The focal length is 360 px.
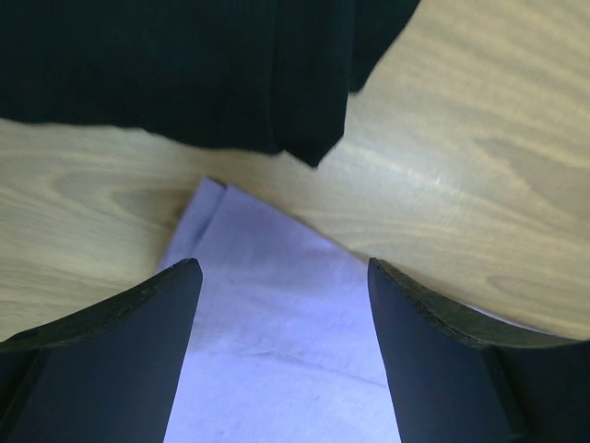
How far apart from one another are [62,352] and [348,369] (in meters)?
0.177

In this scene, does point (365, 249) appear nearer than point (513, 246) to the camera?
Yes

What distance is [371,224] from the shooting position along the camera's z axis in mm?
193

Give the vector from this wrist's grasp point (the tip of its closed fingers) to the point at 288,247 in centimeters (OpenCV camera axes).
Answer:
(0.1, -0.5, 3.5)

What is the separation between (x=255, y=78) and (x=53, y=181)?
102mm

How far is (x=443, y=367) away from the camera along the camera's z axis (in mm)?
86

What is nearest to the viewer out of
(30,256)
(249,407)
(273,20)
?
(273,20)

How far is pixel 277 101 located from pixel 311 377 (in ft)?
0.529

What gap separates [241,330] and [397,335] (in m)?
0.096

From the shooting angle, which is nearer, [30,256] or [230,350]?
[30,256]

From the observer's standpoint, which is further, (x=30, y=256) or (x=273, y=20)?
(x=30, y=256)

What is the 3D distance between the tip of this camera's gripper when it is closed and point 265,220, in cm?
3.5

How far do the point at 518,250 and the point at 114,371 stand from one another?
0.227 metres

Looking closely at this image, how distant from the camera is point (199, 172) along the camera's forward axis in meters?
0.165

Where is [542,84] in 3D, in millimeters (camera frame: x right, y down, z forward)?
(132, -77, 193)

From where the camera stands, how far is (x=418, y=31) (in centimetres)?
16.9

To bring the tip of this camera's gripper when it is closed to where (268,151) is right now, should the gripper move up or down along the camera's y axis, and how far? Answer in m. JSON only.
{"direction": "up", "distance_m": 0.045}

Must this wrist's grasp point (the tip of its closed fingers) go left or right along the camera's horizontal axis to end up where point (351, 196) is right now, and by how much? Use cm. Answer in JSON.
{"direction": "right", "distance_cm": 3.4}

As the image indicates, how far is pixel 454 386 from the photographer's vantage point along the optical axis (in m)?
0.080

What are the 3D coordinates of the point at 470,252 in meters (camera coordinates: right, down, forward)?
(0.103, 0.015, 0.214)

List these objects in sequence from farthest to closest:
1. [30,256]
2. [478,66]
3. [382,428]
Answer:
[382,428]
[478,66]
[30,256]

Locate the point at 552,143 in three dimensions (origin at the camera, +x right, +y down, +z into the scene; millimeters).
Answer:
(147, -48, 205)

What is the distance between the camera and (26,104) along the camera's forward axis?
0.130 m

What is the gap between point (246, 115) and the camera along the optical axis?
0.118 m

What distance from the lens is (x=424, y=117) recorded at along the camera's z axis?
182 millimetres

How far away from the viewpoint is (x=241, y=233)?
0.579ft

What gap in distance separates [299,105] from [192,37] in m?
0.039
